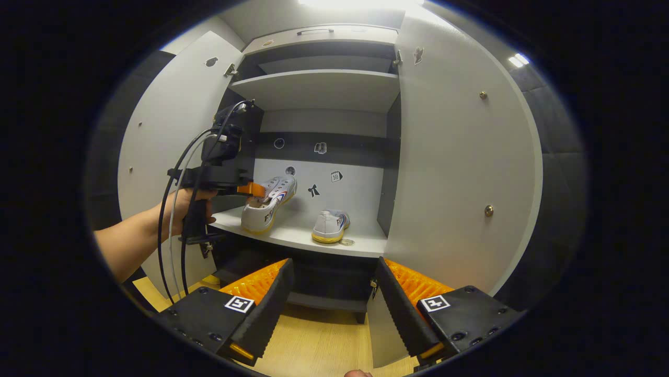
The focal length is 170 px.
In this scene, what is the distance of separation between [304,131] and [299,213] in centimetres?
33.7

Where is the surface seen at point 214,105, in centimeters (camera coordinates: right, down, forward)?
(-32.6, -26.3, 29.7)

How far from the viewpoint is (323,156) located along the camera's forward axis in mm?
576

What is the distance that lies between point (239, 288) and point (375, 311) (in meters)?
0.296

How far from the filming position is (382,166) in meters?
0.564

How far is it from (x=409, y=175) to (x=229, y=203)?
1.727 feet

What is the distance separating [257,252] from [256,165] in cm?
37.6

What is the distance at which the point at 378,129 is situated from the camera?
0.550 m

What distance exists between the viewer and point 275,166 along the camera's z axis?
1.940 feet

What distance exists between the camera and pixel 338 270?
1.606 feet

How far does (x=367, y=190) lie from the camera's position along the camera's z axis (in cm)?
57.8

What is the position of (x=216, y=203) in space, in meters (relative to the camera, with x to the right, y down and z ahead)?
(-0.356, 0.038, 0.403)

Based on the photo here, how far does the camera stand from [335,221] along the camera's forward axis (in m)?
0.352

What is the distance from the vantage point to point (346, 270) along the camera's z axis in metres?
0.487

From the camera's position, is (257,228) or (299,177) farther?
(299,177)

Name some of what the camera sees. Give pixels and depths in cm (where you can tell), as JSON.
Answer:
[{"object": "floor", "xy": [324, 340]}, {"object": "shelf", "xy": [360, 242], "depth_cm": 36.7}]

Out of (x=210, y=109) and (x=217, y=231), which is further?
(x=217, y=231)

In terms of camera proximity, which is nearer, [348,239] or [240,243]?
[348,239]
